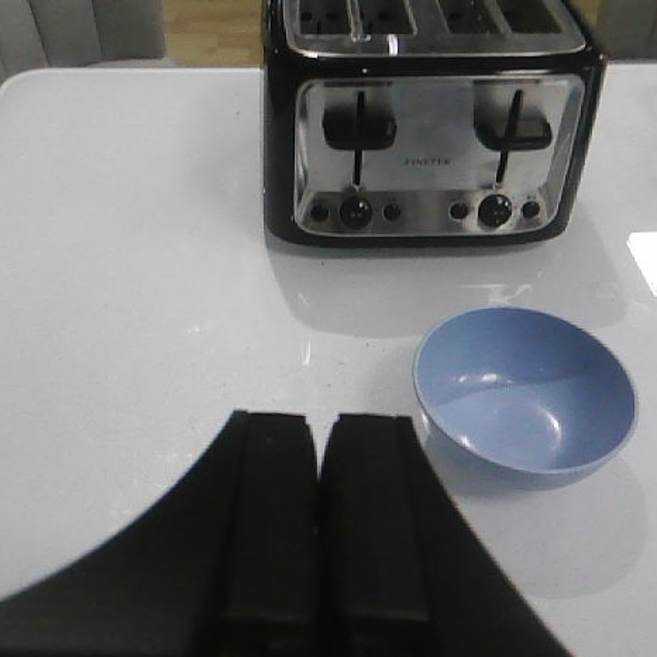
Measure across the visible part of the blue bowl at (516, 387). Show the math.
Actual size ≈ 13.1 cm
Edge pixels: (431, 330), (615, 450)
Apparent size = √((615 − 431)² + (450 − 330)²) = 220 px
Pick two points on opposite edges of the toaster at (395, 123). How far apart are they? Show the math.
Actual size ≈ 25.0 cm
Edge pixels: (262, 123), (592, 123)
Apparent size = 592 − 262 = 330 px
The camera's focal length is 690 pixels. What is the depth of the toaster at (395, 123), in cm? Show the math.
Depth = focal length × actual size / apparent size = 690 × 25.0 / 330 = 52.3 cm
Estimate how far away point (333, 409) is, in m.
0.478
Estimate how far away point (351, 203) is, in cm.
56.1
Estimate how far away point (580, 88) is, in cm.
50.3
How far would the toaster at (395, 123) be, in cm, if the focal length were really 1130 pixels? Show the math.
Depth = focal length × actual size / apparent size = 1130 × 25.0 / 330 = 85.6 cm
